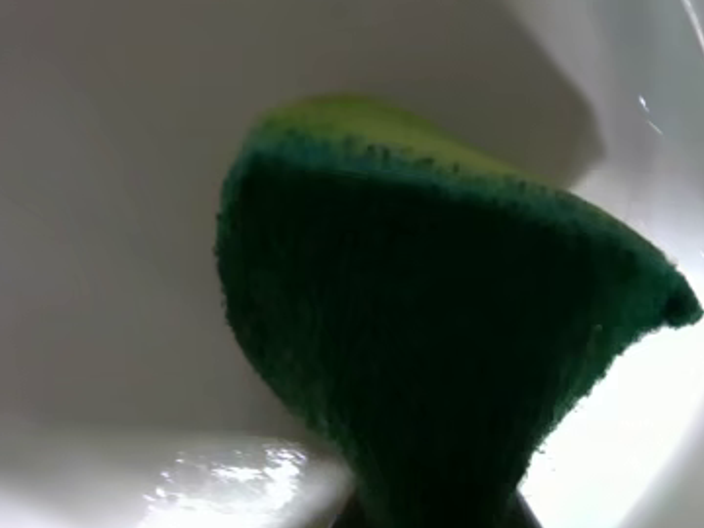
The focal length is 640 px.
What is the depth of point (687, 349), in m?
0.12
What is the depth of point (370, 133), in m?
0.08
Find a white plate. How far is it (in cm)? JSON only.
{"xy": [38, 175], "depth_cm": 8.2}
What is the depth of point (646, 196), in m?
0.11
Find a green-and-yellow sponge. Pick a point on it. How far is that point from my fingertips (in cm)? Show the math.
Where the fingertips would meet: pixel (429, 497), depth ≈ 9.5 cm
Green-and-yellow sponge: pixel (431, 311), depth ≈ 6.9 cm
Forward = object depth - fingertip depth = 6.9 - 9.5 = -2.6 cm
Right of the fingertips ≈ 0.0 cm
Down from the fingertips ≈ -2.9 cm
Distance = sqrt(forward^2 + right^2 + down^2) = sqrt((-2.6)^2 + 0.0^2 + (-2.9)^2) = 3.9 cm
